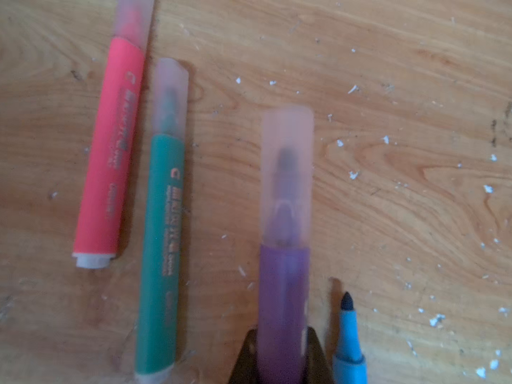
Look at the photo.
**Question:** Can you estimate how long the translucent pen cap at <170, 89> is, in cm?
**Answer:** 3.5 cm

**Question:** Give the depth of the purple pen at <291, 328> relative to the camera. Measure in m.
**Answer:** 0.072 m

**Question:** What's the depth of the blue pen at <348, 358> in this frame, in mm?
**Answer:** 106 mm

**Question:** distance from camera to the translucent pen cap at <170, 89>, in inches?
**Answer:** 4.5 in

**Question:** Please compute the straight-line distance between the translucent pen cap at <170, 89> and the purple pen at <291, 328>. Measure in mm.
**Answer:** 110 mm

